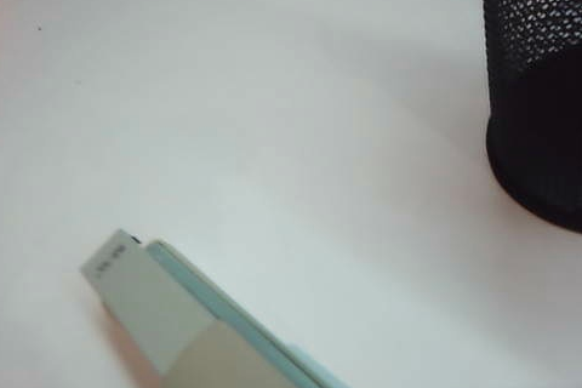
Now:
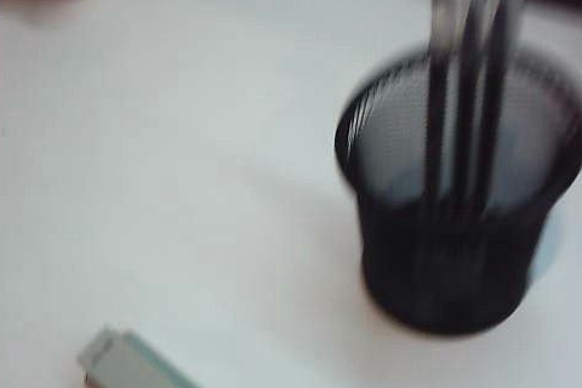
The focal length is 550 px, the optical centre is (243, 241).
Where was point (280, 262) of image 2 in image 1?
[360, 146]
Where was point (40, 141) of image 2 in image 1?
[76, 32]
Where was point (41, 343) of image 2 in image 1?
[60, 260]
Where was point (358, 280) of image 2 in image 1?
[477, 163]
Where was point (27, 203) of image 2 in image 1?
[56, 101]
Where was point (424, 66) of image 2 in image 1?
out of view
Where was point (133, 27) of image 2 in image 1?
out of view
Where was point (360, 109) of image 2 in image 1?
out of view
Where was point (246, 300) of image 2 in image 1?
[311, 198]
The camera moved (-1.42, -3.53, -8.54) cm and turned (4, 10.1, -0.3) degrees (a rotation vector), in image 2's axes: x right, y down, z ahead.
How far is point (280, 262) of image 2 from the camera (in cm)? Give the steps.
In image 1: (360, 146)
Lens distortion: small
Without the rotation = (360, 146) rotated by (-4, -10.1, 0.3) degrees = (261, 187)
Disparity in y = 187 - 262 = -75 px
Pixels from centre = 187 - 241 = -54 px
Depth = (focal length * move down - pixels from centre * move ahead) / disparity = (550 * (-3.53) - (-54) * (-8.54)) / (-75) = (-1941.5 - 461.16) / (-75) = -2402.66 / (-75) = 32.0 cm
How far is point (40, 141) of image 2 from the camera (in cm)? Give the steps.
In image 1: (76, 32)
Lens distortion: small
Without the rotation = (76, 32) rotated by (-4, -10.1, 0.3) degrees = (-30, 60)
Disparity in y = 60 - 141 = -81 px
Pixels from centre = 60 - 241 = -181 px
Depth = (focal length * move down - pixels from centre * move ahead) / disparity = (550 * (-3.53) - (-181) * (-8.54)) / (-81) = (-1941.5 - 1545.74) / (-81) = -3487.24 / (-81) = 43.1 cm
